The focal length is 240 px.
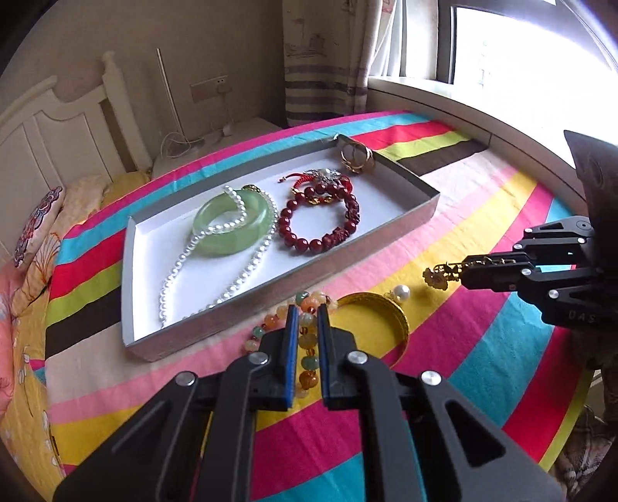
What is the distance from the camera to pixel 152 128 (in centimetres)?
73.7

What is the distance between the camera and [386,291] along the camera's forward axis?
17.2 cm

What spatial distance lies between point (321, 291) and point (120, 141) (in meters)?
1.043

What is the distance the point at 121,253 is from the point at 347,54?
805 millimetres

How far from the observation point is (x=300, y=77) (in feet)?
2.172

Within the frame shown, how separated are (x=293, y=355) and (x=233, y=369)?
0.024 meters

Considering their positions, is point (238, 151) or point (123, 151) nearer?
point (238, 151)

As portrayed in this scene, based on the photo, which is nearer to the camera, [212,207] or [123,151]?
[212,207]

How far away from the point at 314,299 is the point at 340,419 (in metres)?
0.076

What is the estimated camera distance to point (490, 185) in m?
0.261

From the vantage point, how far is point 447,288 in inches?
5.98

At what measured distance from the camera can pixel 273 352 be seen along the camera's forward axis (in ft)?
0.291

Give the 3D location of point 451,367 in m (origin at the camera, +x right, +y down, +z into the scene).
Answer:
(0.097, 0.077, 0.127)

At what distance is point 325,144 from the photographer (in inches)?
11.50

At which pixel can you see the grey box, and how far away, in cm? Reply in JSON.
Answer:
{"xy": [413, 216], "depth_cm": 19.1}

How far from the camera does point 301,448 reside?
4.12 inches

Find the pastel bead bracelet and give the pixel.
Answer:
(307, 340)

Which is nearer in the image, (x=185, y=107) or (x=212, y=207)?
(x=212, y=207)

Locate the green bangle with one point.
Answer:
(233, 243)

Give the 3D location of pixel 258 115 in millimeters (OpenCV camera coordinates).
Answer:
(-232, -648, 962)
